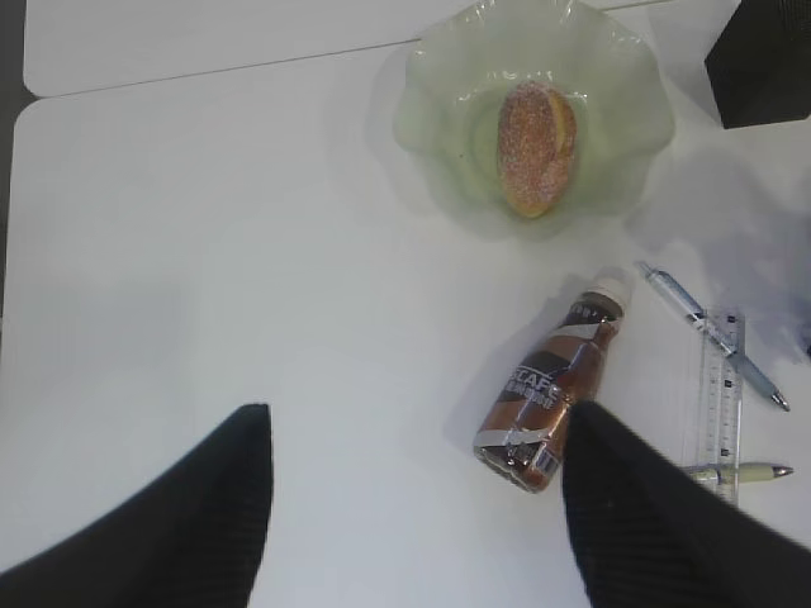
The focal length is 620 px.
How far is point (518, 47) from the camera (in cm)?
54.9
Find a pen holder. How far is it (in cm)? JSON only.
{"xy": [758, 60], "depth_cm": 48.0}
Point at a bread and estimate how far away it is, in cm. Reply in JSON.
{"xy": [536, 119], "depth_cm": 48.0}
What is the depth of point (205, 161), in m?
0.562
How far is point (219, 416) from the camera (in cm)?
49.2
